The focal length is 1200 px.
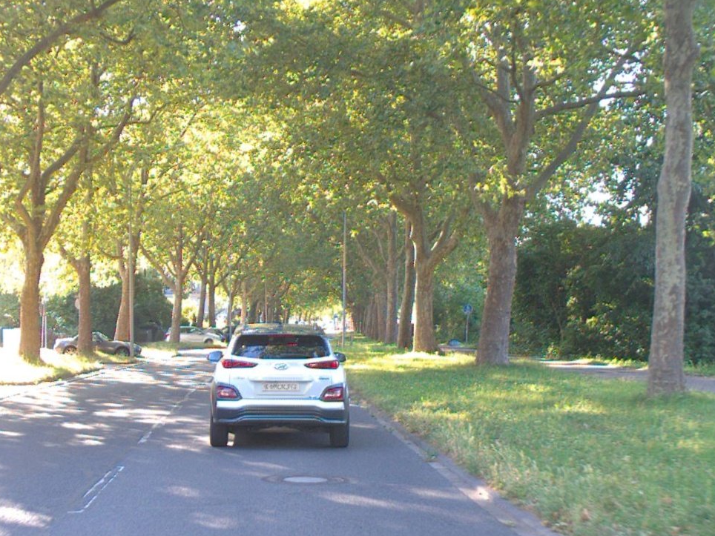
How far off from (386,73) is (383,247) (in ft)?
163

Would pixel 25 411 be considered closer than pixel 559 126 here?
Yes

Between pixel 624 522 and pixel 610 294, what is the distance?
3717 centimetres

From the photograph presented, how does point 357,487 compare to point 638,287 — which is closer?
point 357,487

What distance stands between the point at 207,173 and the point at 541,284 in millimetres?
17466

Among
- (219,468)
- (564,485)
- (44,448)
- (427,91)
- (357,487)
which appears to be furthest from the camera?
(427,91)

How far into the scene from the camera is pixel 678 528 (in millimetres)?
8316

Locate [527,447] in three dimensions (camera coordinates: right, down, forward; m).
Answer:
(1.86, 1.89, 13.26)

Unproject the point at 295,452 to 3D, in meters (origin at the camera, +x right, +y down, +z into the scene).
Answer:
(-0.76, 2.17, 14.70)

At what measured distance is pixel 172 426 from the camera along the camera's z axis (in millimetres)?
18240

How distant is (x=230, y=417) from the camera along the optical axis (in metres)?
14.5

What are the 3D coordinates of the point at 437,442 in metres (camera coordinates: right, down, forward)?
(1.04, 2.16, 15.58)

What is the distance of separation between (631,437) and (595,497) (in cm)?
393

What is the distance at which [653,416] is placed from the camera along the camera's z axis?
52.2 ft

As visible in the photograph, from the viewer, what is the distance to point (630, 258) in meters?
44.0

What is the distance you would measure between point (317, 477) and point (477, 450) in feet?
5.68

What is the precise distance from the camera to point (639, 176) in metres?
44.1

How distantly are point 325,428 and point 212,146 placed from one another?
148 feet

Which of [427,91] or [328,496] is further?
[427,91]

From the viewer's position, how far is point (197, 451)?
14.7 metres

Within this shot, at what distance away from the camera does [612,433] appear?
14.4m

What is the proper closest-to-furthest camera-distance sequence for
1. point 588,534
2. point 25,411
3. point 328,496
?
point 588,534 < point 328,496 < point 25,411

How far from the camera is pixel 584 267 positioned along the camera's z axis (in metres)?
49.4
